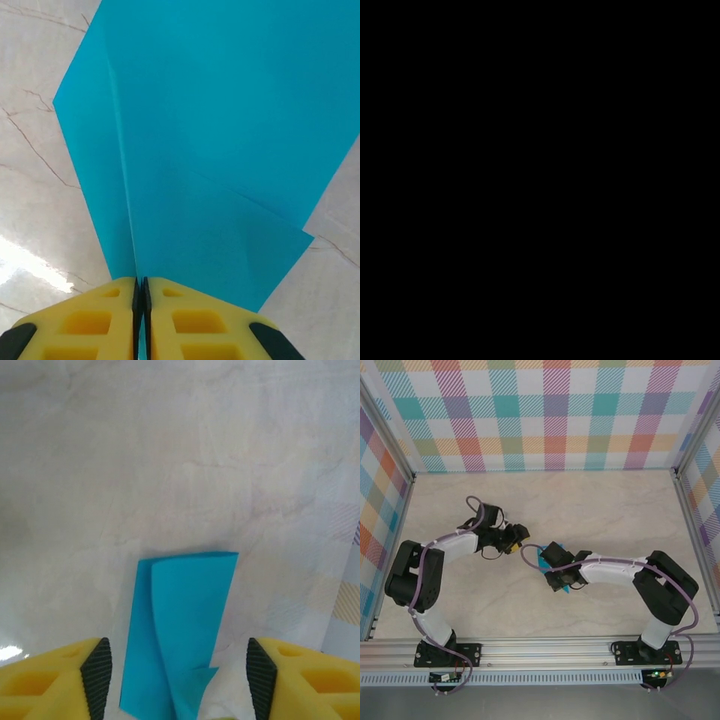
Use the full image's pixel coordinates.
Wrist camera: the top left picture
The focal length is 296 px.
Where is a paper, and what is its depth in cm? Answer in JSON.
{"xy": [216, 135], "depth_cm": 9.7}
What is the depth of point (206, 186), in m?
0.10
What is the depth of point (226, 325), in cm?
6.3
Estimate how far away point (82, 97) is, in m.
0.10
